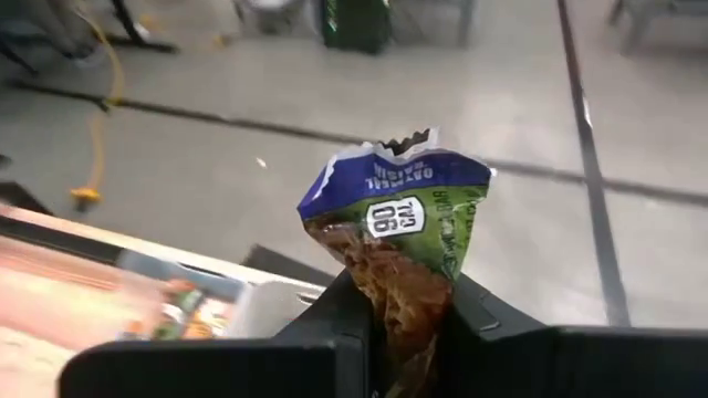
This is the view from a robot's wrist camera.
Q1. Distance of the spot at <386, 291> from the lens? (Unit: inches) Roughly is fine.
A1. 3 in

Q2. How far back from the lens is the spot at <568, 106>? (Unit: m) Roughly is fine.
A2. 2.15 m

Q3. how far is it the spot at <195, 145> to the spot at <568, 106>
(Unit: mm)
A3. 2207 mm

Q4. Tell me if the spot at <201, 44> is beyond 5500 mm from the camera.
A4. Nope

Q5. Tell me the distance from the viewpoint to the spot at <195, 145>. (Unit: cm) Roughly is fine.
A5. 199 cm

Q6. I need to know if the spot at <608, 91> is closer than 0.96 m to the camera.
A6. Nope

